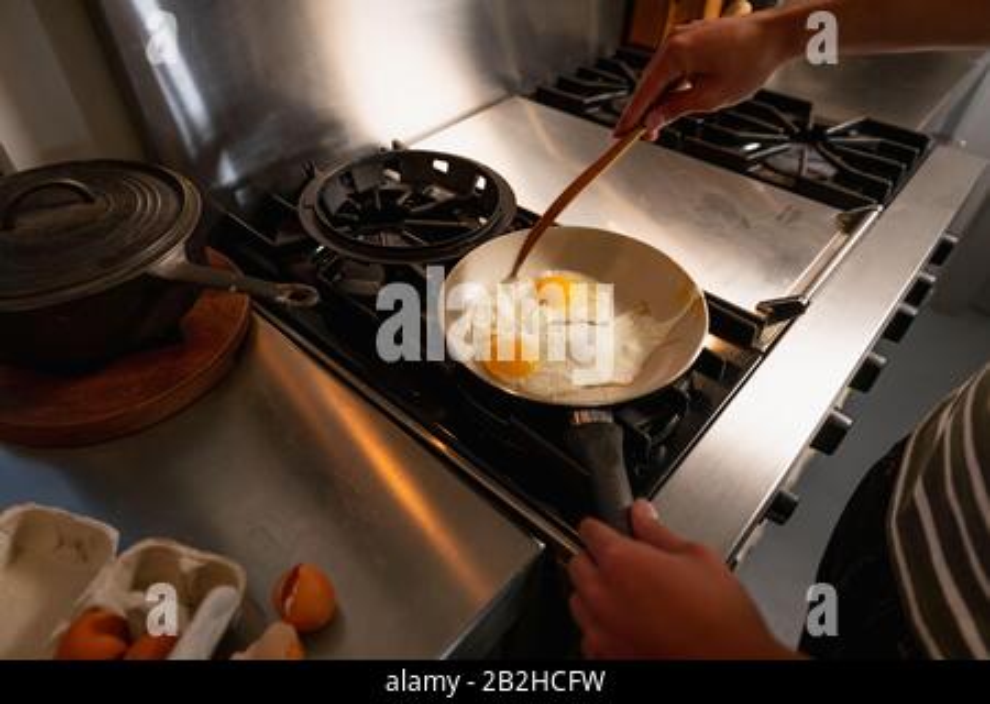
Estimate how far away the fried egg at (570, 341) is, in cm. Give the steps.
Edge pixels: (449, 300), (693, 300)
Physical span ≈ 28.1 cm
Apparent span = 693 - 449 = 244 px
Focal length ≈ 640 px
Distance from the camera = focal length · physical span / apparent span = 640 · 28.1 / 244 = 73.7 cm
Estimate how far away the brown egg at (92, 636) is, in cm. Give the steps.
Edge pixels: (59, 639), (130, 639)
Physical span ≈ 4.9 cm
Apparent span = 130 - 59 = 71 px
Distance from the camera = focal length · physical span / apparent span = 640 · 4.9 / 71 = 44.2 cm
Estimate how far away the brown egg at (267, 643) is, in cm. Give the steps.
Edge pixels: (231, 655), (304, 655)
Physical span ≈ 5.1 cm
Apparent span = 304 - 231 = 73 px
Distance from the camera = focal length · physical span / apparent span = 640 · 5.1 / 73 = 44.7 cm
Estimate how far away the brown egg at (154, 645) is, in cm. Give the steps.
Edge pixels: (124, 658), (176, 637)
Physical span ≈ 3.9 cm
Apparent span = √((176 - 124)² + (658 - 637)²) = 56 px
Distance from the camera = focal length · physical span / apparent span = 640 · 3.9 / 56 = 44.6 cm
